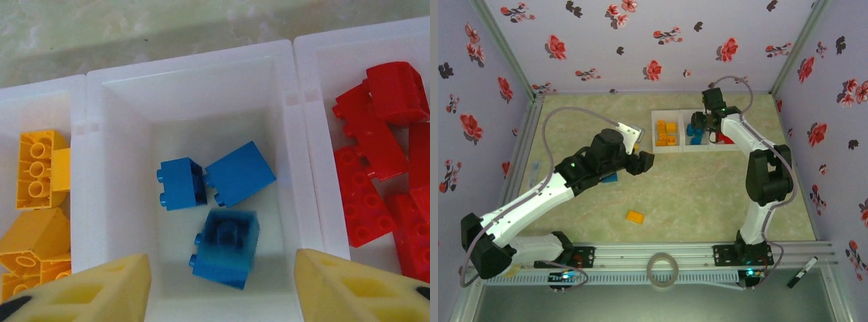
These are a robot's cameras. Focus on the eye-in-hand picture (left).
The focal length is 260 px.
Q1. width of the blurred blue brick at (225,248)? In cm, please. Digits only.
A1. 4

Q2. Next: the white three-part tray at (295,134) or the blurred blue brick at (225,248), which is closer to the camera?
A2. white three-part tray

Q3. For the log: distance between the white three-part tray at (295,134) and the blurred blue brick at (225,248)? In cm, please. Digits only.
A3. 10

